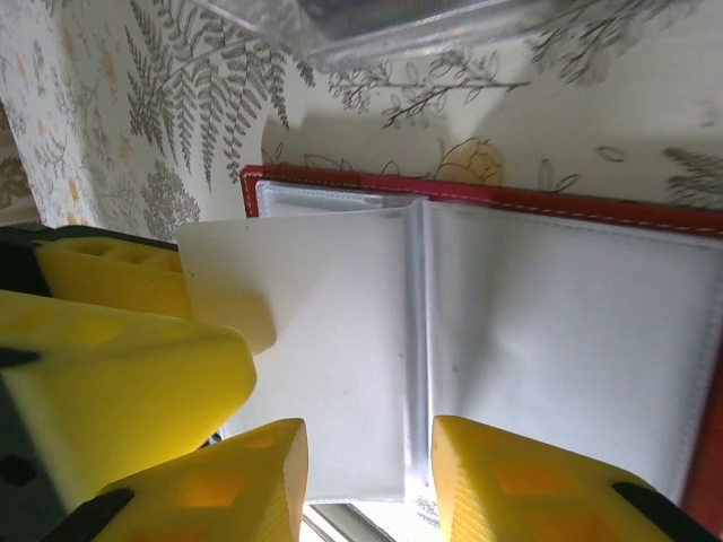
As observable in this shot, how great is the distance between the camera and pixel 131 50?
0.210 metres

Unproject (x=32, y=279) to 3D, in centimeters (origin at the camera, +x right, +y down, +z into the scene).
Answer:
(-8.6, 0.2, 11.3)

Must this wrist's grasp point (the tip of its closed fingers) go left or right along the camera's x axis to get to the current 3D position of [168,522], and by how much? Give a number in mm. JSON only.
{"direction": "left", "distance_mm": 27}

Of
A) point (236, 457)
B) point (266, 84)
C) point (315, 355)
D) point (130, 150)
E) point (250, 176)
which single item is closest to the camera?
point (236, 457)

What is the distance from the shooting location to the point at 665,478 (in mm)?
87

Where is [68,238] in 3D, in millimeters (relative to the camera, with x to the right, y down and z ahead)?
(-82, -9, 121)

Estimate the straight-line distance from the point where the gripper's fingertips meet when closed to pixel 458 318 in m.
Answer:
0.040

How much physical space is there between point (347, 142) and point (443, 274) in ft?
0.161

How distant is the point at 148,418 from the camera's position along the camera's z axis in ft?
0.256

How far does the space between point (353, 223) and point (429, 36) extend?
4.7cm

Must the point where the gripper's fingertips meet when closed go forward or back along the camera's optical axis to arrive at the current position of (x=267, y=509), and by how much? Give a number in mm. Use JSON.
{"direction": "back", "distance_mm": 33}

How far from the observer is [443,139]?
108 millimetres

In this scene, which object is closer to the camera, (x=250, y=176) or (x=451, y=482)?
(x=451, y=482)

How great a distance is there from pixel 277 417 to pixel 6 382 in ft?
0.252

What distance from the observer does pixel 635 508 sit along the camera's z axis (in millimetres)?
57

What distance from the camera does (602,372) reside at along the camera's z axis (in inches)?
3.65

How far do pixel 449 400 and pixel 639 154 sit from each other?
77mm

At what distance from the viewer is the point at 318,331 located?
12.2 cm

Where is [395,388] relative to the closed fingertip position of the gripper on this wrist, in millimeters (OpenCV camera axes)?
(8, -1, 36)

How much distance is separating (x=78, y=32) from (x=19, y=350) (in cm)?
25.6

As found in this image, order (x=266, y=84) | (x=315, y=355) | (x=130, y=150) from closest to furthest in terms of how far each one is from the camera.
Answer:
(x=315, y=355), (x=266, y=84), (x=130, y=150)

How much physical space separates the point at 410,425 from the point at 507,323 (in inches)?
1.93

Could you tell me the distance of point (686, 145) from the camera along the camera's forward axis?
7.5 centimetres

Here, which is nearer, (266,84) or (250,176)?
(266,84)

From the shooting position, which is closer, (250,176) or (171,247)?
(171,247)

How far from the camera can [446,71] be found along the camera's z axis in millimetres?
102

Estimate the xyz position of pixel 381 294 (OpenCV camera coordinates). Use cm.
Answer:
(0.4, 0.6, 11.9)
